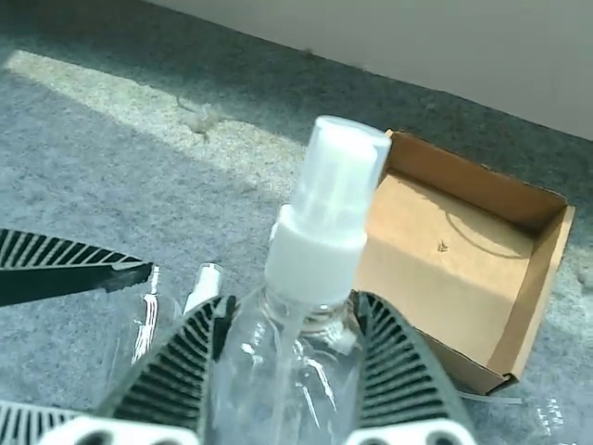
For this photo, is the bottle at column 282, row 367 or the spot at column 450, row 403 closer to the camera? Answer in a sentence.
The spot at column 450, row 403 is in front.

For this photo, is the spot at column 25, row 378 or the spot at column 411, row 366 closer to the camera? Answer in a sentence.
The spot at column 411, row 366 is in front.

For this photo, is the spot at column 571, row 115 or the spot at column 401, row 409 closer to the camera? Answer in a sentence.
The spot at column 401, row 409 is in front.

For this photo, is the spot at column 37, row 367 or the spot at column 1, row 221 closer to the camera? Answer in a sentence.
The spot at column 37, row 367 is in front.

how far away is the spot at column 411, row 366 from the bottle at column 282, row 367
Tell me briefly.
Roughly 1.3 inches.

